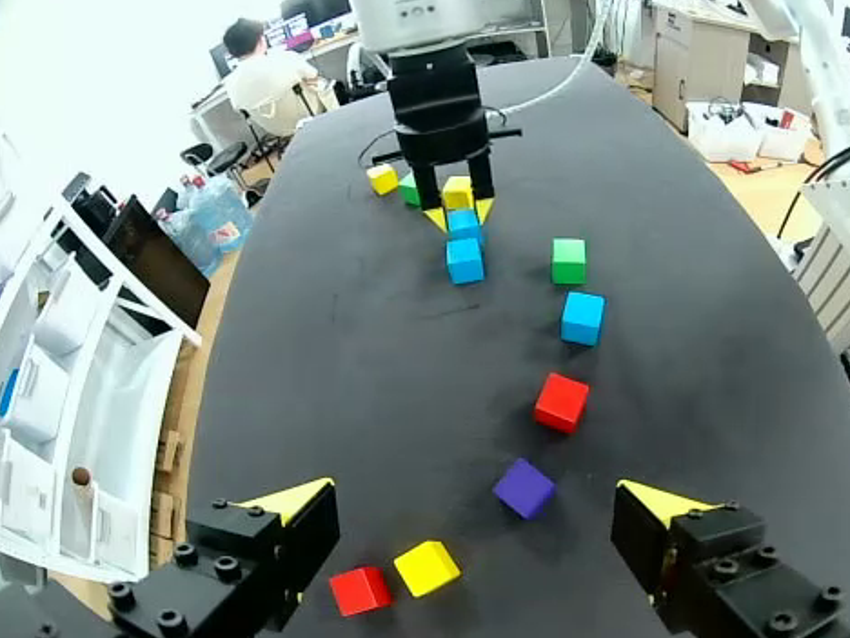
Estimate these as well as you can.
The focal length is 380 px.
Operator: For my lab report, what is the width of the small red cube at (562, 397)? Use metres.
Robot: Maybe 0.032 m.
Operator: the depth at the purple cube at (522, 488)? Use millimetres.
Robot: That's 236 mm.
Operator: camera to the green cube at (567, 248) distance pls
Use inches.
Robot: I'd say 13.1 in.
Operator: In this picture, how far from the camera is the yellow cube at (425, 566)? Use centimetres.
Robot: Depth: 21.9 cm.
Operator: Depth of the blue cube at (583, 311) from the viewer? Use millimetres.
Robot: The blue cube at (583, 311) sits about 297 mm away.
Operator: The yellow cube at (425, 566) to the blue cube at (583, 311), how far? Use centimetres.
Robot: ~22.2 cm
